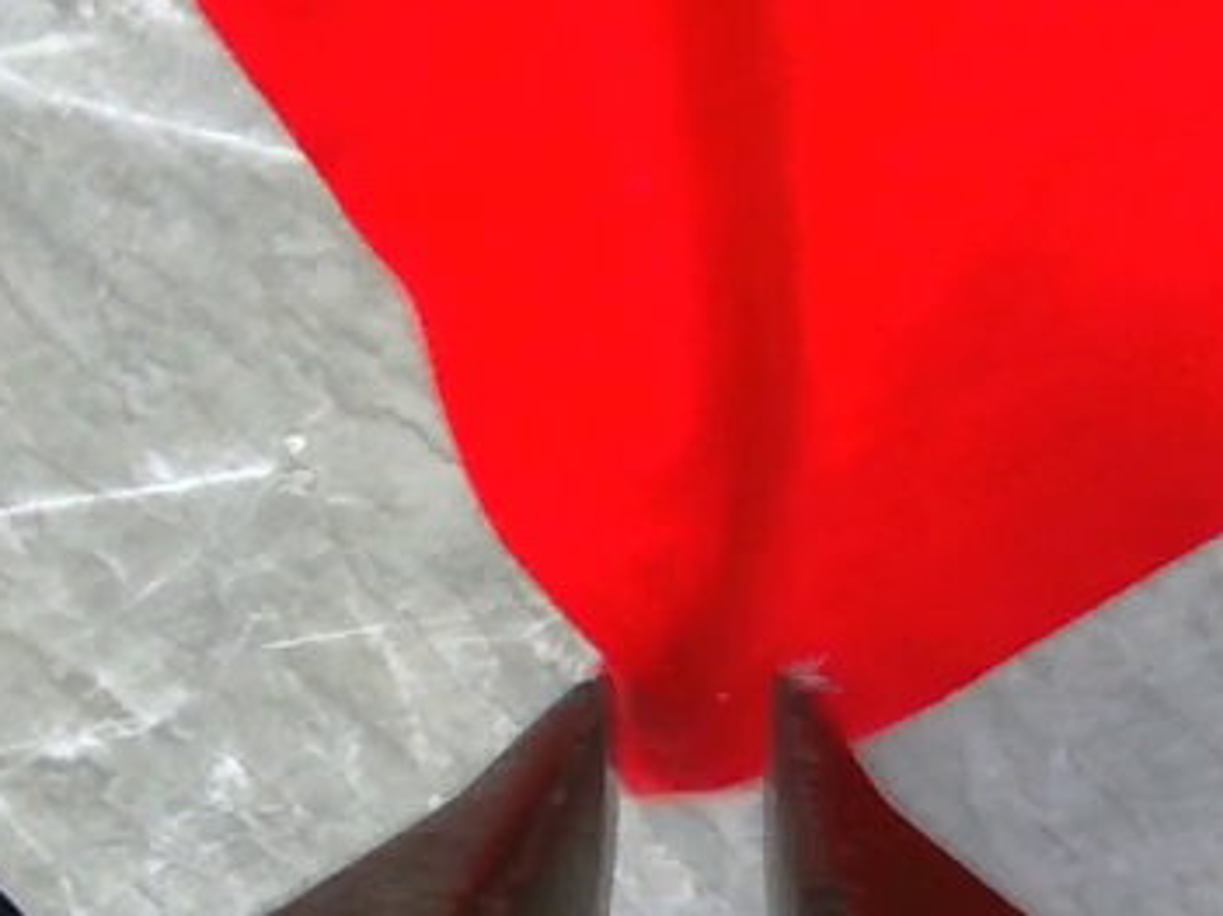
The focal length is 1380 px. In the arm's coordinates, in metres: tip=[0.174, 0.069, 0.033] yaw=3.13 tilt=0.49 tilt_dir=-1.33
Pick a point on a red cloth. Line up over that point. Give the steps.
Red cloth: pixel (921, 161)
Where the gripper would land: (715, 627)
Offset right in the image ≈ 0.021 m
Offset up in the image ≈ 0.055 m
Image right, in the arm's axes = (cos(yaw), sin(yaw)) = (cos(3.13), sin(3.13)) = (-1.000, 0.012)
Image up, in the arm's axes = (-sin(yaw), cos(yaw)) = (-0.012, -1.000)
Move = offset right × image right + offset up × image up = 0.021 × (-1.000, 0.012) + 0.055 × (-0.012, -1.000) = (-0.022, -0.055) m
Goal = tip + move = (0.174, 0.069) + (-0.022, -0.055) = (0.152, 0.014) m
Length of the move = √((-0.022)² + (-0.055)²) = 0.059 m
Lined up before moving (within 0.02 m)? 0.059 ≥ 0.02, so no
